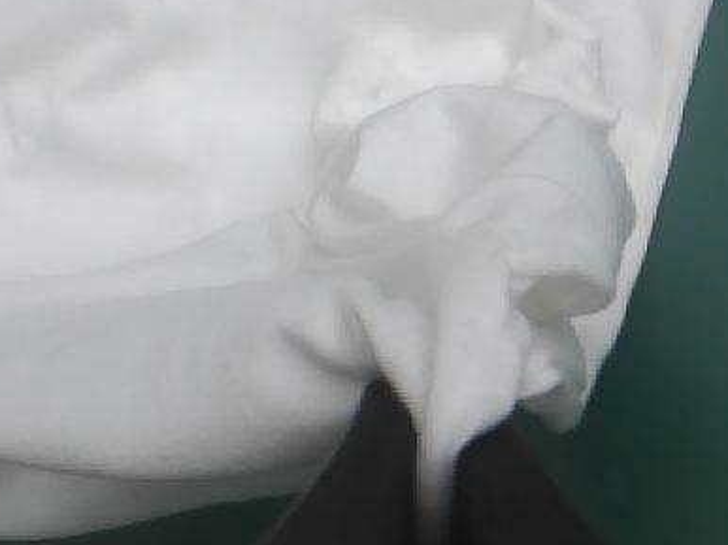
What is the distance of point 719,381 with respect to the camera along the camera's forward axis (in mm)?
262

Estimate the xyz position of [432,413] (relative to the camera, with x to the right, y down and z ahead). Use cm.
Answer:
(0.8, 1.6, 10.7)

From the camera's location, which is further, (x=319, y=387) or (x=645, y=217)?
(x=645, y=217)

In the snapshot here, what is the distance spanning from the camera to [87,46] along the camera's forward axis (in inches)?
11.35

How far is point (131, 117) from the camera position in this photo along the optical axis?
0.935 feet

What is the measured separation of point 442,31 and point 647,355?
0.113 metres

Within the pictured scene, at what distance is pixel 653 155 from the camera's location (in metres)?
0.264

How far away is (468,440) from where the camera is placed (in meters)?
0.102

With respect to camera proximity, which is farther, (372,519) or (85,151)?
(85,151)

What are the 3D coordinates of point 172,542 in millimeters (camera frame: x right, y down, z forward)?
(-57, 81, 293)

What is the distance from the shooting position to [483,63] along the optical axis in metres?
0.271

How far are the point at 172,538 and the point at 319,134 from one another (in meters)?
0.130

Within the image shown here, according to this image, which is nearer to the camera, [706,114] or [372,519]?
[372,519]

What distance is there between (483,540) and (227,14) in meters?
0.234

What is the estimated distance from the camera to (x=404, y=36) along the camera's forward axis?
27.6cm

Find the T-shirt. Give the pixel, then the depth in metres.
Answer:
[197, 80], 0.286 metres

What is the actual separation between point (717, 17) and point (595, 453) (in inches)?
5.17

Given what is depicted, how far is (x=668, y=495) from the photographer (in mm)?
264
